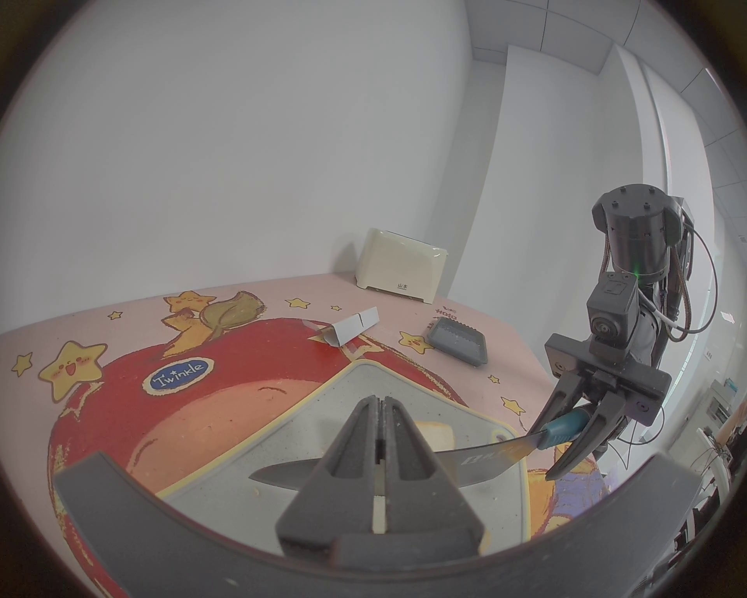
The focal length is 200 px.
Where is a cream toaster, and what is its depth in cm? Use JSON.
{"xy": [398, 264], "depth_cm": 52.0}
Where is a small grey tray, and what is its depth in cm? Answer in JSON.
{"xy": [449, 337], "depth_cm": 35.9}
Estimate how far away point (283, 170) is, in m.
0.316
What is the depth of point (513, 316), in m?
1.235
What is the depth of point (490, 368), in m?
0.293
